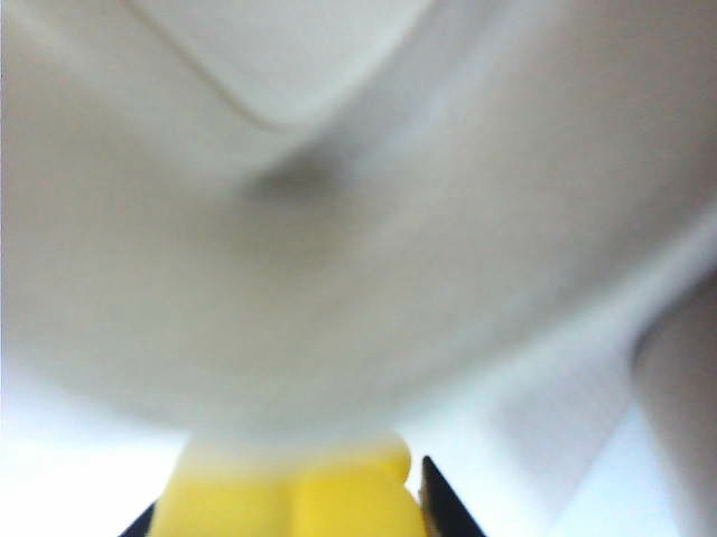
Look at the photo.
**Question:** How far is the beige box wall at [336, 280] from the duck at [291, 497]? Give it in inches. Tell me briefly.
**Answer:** The distance is about 1.6 in.

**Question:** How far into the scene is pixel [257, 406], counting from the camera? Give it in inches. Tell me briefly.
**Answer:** Looks like 4.1 in.

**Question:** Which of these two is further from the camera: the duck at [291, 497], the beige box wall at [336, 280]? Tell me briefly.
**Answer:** The beige box wall sits farther back.

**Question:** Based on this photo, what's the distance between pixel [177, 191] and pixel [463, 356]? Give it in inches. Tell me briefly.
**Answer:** Just about 2.6 in.

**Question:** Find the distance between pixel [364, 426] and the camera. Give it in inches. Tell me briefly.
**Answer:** Approximately 4.5 in.

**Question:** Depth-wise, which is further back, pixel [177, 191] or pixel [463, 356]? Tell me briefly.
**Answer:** Pixel [463, 356] is more distant.

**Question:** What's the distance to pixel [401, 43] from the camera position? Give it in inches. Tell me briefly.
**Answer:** I'd say 3.4 in.

